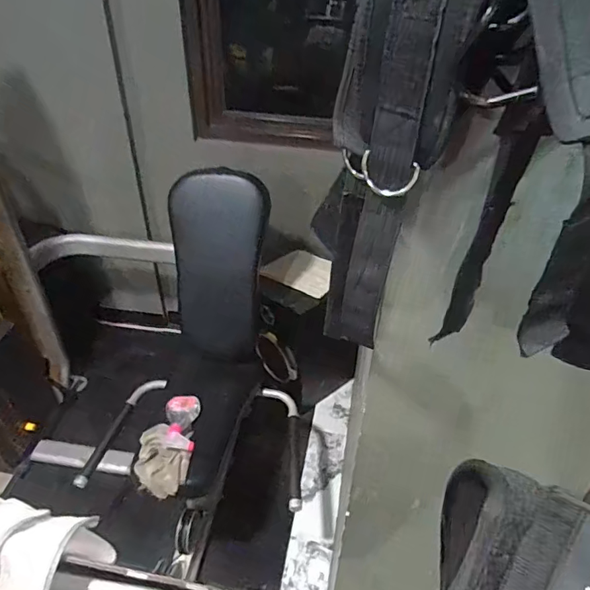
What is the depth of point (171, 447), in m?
1.215
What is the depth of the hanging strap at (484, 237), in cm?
38.2
